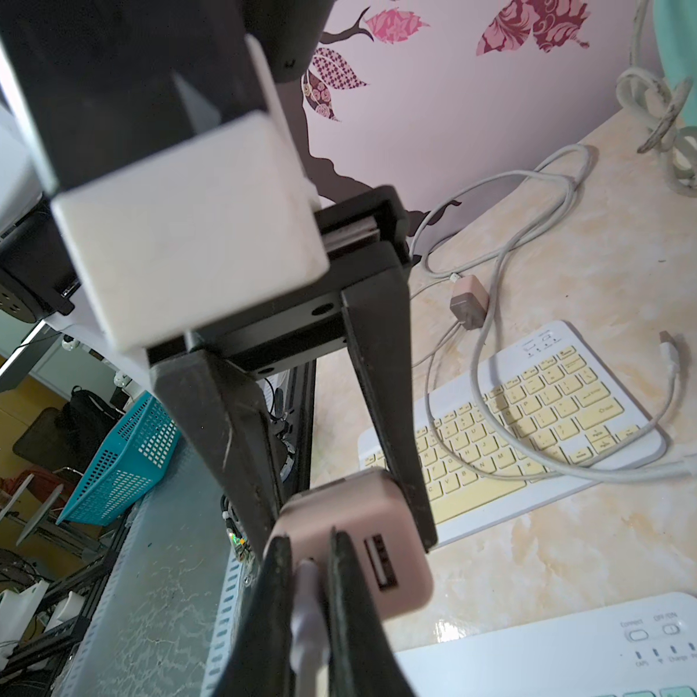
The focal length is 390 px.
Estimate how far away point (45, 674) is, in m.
0.690
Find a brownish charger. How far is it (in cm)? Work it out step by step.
Location: (469, 305)
Endpoints: (465, 328), (474, 275)
Size in the image = √((474 − 465)² + (328 − 275)²) = 54 px
True size ≈ 5.9 cm
Distance from the camera = focal length × true size ÷ size in the image = 390 × 5.9 ÷ 54 = 42.6 cm
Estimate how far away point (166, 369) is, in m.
0.123
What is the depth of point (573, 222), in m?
0.451
